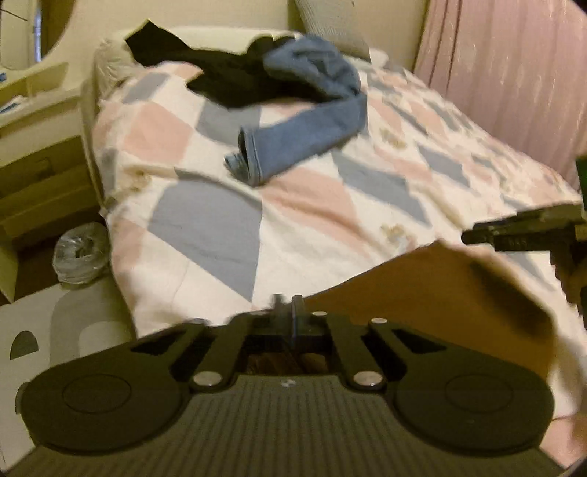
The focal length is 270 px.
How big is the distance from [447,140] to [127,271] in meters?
0.845

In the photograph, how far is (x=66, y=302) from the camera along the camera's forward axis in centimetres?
71.3

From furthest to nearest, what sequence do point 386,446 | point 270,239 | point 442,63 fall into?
1. point 442,63
2. point 270,239
3. point 386,446

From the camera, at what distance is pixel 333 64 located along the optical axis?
0.495 meters

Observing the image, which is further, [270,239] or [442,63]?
[442,63]

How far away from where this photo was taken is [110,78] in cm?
64.9

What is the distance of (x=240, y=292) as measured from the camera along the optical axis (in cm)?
20.7

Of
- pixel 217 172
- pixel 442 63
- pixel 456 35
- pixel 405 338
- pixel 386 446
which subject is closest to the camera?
pixel 386 446

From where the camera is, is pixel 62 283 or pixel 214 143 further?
pixel 62 283

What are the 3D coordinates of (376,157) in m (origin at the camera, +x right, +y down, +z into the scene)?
(0.162, -0.141, 0.471)

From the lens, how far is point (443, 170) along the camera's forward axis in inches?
19.52

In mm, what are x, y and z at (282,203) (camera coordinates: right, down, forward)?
(-7, -36, 322)

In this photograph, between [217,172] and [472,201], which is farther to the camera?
[472,201]

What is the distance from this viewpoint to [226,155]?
0.396m

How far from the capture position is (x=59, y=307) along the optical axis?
2.267 ft

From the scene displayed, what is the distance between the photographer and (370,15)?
1.210 meters

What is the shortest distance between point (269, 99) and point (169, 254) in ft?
1.289

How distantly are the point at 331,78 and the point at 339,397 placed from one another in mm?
587

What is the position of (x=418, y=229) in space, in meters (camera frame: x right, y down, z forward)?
(0.165, -0.006, 0.320)

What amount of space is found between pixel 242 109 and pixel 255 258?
1.159 ft

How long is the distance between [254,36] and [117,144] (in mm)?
805

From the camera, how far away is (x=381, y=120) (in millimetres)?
589

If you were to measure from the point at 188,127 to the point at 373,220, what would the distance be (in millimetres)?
339
